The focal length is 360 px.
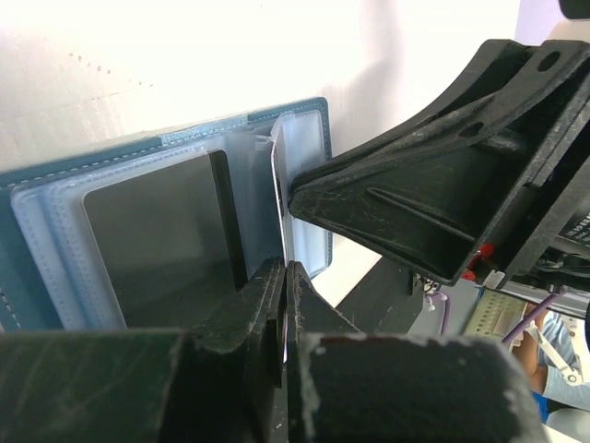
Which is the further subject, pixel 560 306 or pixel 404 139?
pixel 560 306

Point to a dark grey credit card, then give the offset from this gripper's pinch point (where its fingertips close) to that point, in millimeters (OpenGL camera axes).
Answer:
(161,232), offset (-45, 14, 18)

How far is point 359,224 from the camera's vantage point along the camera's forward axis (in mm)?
162

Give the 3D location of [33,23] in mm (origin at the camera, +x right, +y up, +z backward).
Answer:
(-67, 51, -91)

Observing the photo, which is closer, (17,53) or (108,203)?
(17,53)

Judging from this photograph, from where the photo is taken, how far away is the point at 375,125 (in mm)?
243

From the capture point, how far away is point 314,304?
0.09 metres

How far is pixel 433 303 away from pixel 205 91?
1.380 feet

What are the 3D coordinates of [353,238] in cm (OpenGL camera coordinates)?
(2.5, -0.6, -16.3)

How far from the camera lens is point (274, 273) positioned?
0.12 metres

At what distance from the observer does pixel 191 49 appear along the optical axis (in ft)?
0.41

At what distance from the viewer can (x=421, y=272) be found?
16.0 cm

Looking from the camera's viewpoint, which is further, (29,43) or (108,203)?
(108,203)

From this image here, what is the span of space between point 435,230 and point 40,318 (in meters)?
0.15

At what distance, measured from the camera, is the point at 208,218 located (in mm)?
145

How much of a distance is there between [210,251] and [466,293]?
608 millimetres

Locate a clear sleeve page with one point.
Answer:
(277, 176)

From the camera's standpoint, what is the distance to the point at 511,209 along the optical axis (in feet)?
0.48
